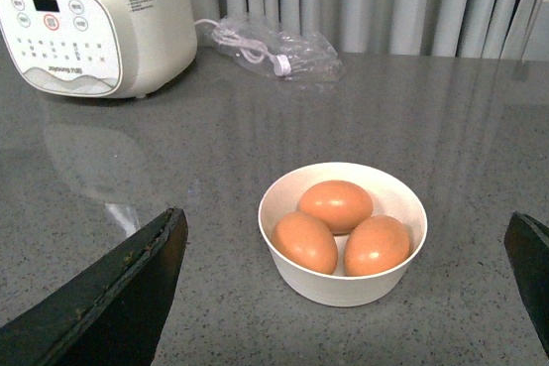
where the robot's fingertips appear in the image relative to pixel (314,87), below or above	below
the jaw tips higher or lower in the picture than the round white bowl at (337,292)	higher
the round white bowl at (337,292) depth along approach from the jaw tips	9 cm
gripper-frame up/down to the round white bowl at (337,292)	14 cm down
